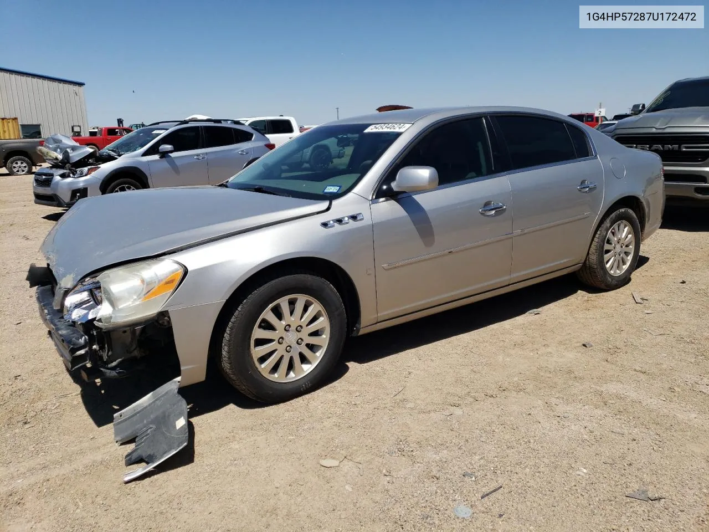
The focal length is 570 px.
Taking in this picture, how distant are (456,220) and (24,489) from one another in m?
2.86

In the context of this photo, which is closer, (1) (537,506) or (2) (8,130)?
(1) (537,506)

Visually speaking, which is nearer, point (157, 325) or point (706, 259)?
point (157, 325)

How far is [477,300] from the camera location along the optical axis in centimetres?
421

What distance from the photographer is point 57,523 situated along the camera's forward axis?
7.86 feet

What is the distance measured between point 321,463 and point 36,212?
10.3 m

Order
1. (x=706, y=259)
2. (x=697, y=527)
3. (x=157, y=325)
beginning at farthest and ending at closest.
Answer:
(x=706, y=259), (x=157, y=325), (x=697, y=527)

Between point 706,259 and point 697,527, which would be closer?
point 697,527

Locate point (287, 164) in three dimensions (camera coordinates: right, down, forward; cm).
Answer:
(-51, -77, 433)

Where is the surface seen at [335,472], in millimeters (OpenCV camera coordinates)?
(-90, 973, 2684)

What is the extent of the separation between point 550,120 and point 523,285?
1.40 m

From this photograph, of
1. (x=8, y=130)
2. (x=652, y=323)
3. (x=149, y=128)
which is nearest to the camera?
(x=652, y=323)

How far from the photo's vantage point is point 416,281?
3.74 meters

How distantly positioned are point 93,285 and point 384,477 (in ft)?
5.68

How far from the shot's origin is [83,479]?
2.68 m

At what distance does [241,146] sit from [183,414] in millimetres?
8743

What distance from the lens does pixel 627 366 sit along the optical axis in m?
3.74

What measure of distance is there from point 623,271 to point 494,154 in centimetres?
194

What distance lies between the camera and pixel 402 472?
2.66 m

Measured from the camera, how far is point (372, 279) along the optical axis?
11.6 feet

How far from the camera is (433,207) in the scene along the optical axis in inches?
148

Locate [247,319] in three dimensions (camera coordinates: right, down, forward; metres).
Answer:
(-0.57, 0.28, 3.03)

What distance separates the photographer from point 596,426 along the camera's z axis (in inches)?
119
